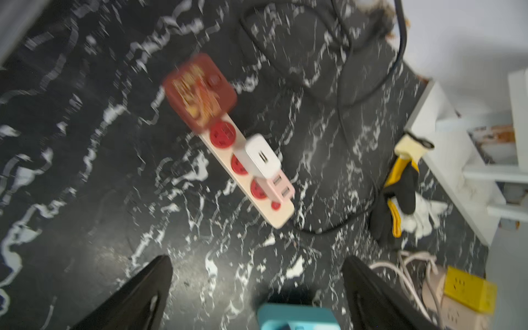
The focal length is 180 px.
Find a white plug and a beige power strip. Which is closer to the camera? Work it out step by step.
White plug: pixel (255, 155), depth ≈ 20.6 cm
Beige power strip: pixel (275, 217), depth ≈ 28.0 cm
Comparison: 20.6 < 28.0
Closer: white plug
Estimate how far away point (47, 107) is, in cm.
21.3
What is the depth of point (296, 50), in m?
0.323
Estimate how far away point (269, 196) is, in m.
0.251
